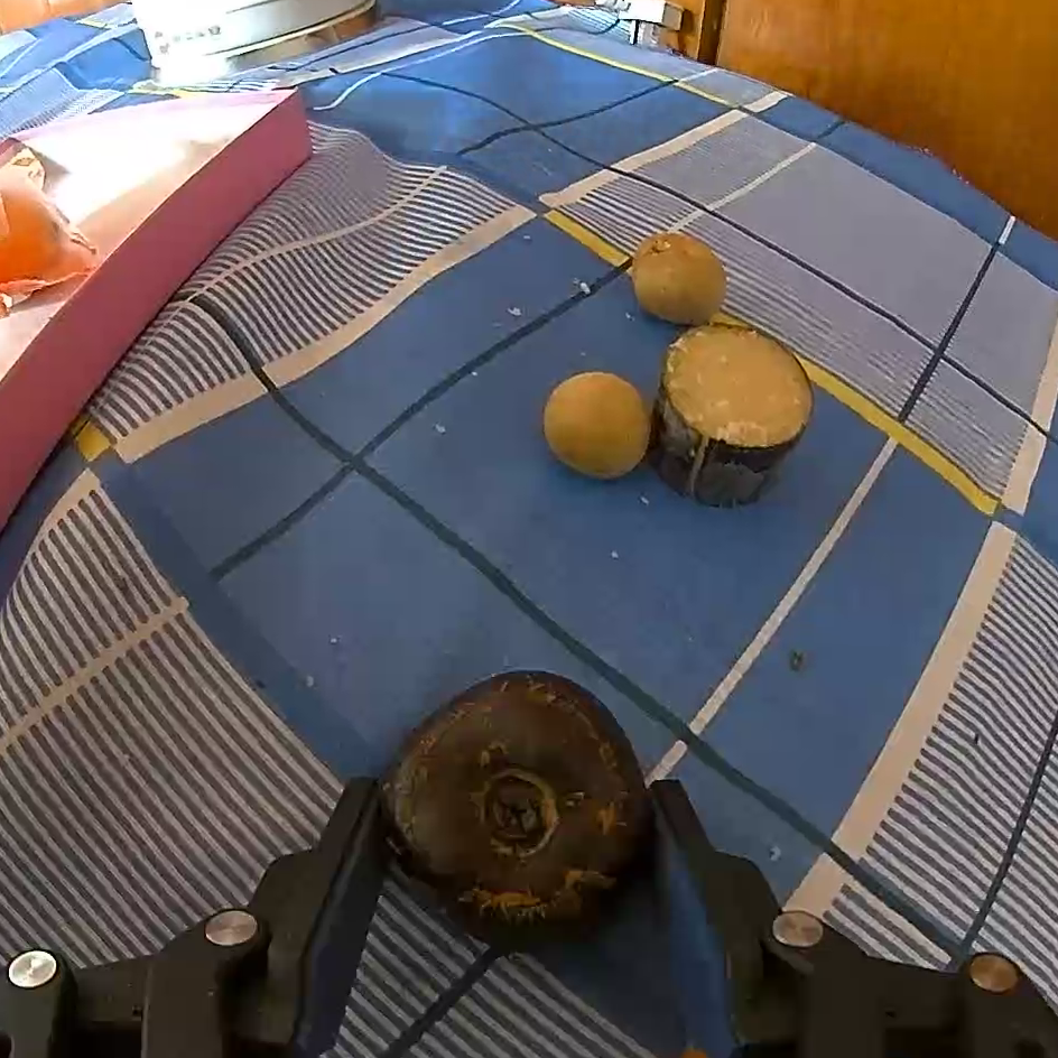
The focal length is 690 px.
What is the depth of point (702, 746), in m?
0.13
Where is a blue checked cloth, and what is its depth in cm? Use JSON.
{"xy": [1040, 673], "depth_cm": 13.3}
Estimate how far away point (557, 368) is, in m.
0.17
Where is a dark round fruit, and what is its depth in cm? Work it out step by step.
Location: (517, 809)
Opposite edges: (428, 719), (615, 890)
Apparent size = sqrt((615 - 428)**2 + (890 - 719)**2) = 253 px
Real size ~ 4.1 cm
Depth = focal length * real size / apparent size = 690 * 4.1 / 253 = 11.2 cm
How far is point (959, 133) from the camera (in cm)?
23.9
